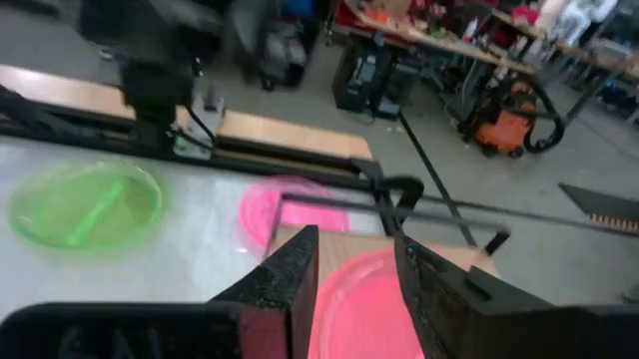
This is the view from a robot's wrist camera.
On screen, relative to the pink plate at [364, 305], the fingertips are higher.
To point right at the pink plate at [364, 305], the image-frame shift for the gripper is down.
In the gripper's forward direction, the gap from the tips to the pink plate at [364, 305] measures 8 centimeters.
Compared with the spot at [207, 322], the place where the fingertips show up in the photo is higher.
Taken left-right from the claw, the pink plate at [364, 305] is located 2 centimeters to the right.
